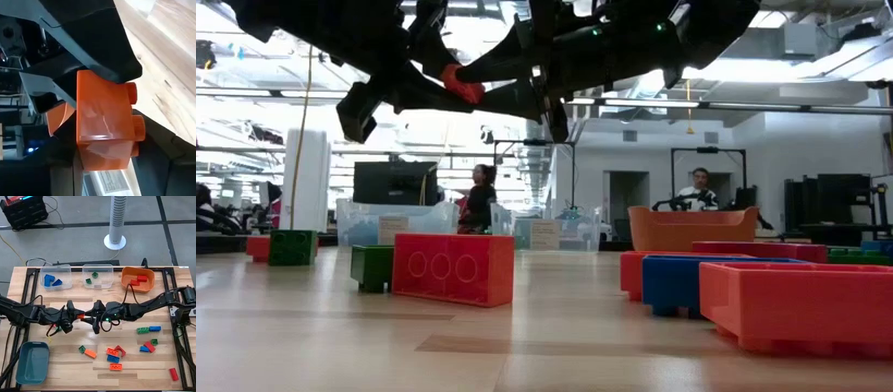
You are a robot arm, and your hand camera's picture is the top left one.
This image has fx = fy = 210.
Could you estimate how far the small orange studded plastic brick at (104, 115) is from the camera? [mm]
Roughly 78 millimetres from the viewpoint.
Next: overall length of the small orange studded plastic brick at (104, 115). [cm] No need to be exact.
Somewhere around 4 centimetres.
